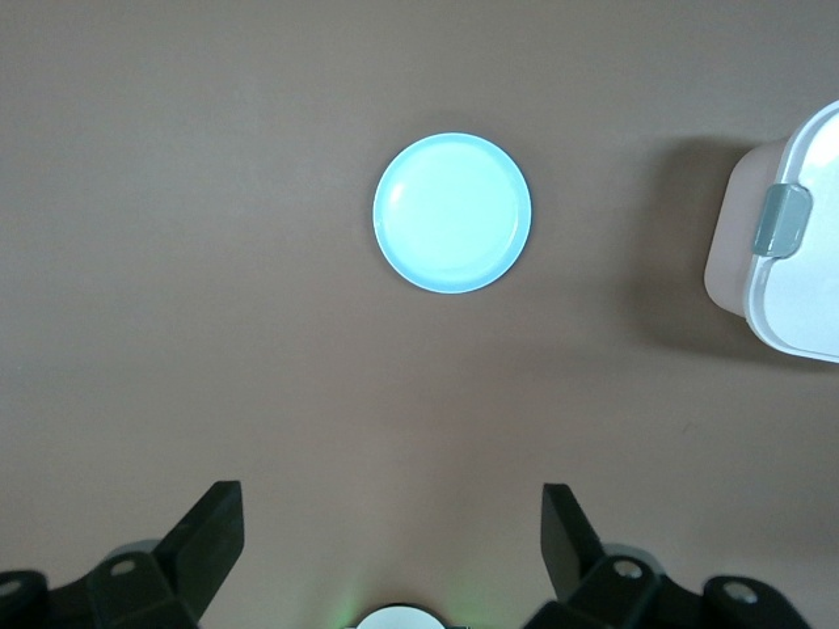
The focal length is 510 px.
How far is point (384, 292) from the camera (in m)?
0.638
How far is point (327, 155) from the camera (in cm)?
60.8
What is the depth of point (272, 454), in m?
0.684
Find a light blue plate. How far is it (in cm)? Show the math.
Location: (452, 197)
Opposite edges: (452, 134), (452, 292)
Span in the image = 292 - 134 = 158 px
Real span ≈ 18.5 cm
Distance from the camera = focal length × real span / span in the image = 510 × 18.5 / 158 = 59.7 cm
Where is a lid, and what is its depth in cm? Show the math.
Location: (793, 278)
Opposite edges: (792, 136), (792, 353)
Span in the image = 353 - 136 = 217 px
Real span ≈ 20.0 cm
Distance from the camera = focal length × real span / span in the image = 510 × 20.0 / 217 = 47.0 cm
